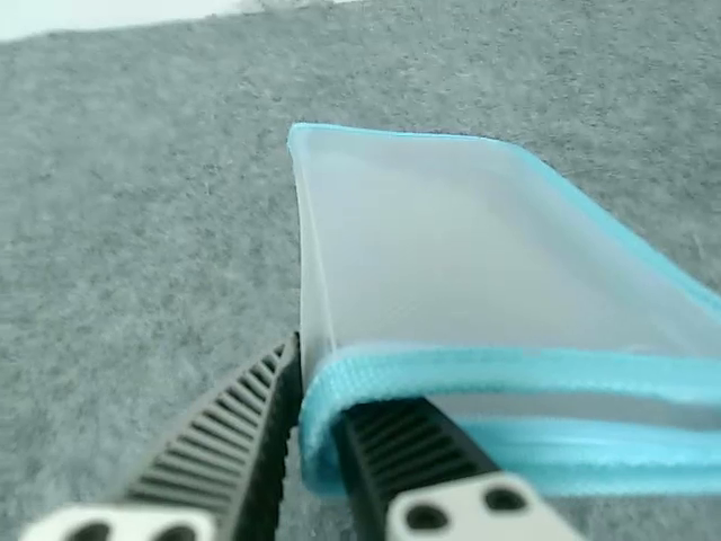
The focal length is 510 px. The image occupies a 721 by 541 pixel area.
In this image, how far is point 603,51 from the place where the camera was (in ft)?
1.044

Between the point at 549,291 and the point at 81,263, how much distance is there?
0.671ft

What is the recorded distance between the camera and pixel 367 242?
202 millimetres

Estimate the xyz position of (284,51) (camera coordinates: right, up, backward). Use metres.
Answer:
(-0.048, 0.141, -0.325)

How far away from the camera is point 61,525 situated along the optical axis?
69 mm

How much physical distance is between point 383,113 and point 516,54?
0.325ft

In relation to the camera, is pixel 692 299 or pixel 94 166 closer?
pixel 692 299

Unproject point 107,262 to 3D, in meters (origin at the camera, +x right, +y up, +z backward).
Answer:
(-0.115, 0.005, -0.234)

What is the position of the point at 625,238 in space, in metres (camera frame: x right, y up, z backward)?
(0.120, 0.016, -0.231)

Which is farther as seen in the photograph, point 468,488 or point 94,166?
point 94,166

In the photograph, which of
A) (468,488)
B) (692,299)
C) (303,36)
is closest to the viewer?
(468,488)

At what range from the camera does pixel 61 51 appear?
0.323 metres

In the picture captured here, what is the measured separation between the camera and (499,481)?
74 mm

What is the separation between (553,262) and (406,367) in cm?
13.4

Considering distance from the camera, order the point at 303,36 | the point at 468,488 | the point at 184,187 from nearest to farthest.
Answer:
the point at 468,488, the point at 184,187, the point at 303,36

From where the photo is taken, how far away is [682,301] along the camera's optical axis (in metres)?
0.205

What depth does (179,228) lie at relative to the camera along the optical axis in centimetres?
24.4

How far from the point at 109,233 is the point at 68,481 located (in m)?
0.112

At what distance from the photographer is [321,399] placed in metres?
0.098

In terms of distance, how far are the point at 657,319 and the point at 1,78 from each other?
37.8 centimetres

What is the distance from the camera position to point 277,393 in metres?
0.100

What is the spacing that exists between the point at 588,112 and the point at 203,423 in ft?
0.913

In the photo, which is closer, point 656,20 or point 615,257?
point 615,257
